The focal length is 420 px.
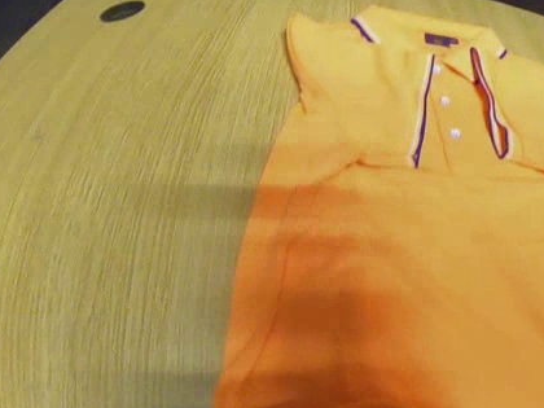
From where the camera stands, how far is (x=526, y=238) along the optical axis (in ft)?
0.92

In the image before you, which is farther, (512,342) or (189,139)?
(189,139)

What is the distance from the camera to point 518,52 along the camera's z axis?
43.0 cm

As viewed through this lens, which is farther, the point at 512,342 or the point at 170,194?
the point at 170,194

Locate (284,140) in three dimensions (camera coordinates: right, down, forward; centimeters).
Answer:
(0.8, -5.9, 33.9)

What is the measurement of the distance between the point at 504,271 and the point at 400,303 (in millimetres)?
90

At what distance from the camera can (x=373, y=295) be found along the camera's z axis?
10.20 inches

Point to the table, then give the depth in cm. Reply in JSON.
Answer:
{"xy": [86, 257], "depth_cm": 28.1}

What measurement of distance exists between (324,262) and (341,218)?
42 millimetres

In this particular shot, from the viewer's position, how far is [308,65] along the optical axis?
398 millimetres

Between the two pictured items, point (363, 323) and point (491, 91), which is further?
point (491, 91)

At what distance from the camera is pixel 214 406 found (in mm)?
223

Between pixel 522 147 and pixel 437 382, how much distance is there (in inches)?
10.19

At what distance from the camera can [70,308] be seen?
25.9cm

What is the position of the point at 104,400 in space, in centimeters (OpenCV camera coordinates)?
(-12.0, 13.0, 22.5)

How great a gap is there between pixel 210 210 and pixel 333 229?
0.09m

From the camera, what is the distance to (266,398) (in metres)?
0.22

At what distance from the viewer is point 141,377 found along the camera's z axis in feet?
0.77

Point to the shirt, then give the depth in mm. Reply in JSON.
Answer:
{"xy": [435, 295], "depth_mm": 257}
